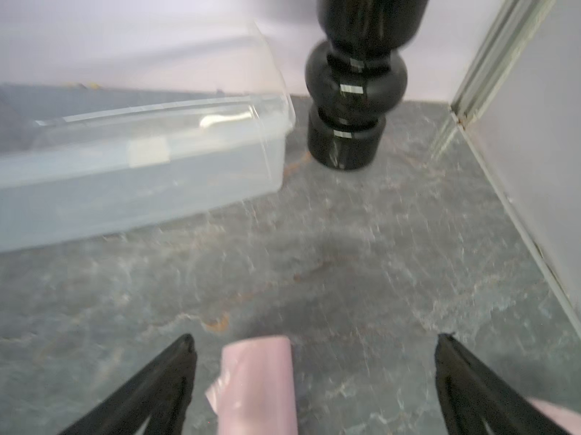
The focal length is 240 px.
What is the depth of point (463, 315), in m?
0.214
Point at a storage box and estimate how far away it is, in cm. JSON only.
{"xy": [90, 156], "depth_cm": 15.9}
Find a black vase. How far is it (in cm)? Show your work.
Location: (356, 77)
Edges: (305, 69), (405, 89)
Span in the image = sqrt((405 - 305)^2 + (89 - 69)^2) = 102 px
Physical span ≈ 9.7 cm
Depth = focal length * physical span / span in the image = 240 * 9.7 / 102 = 22.8 cm
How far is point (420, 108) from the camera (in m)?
0.381
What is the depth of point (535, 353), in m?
0.202
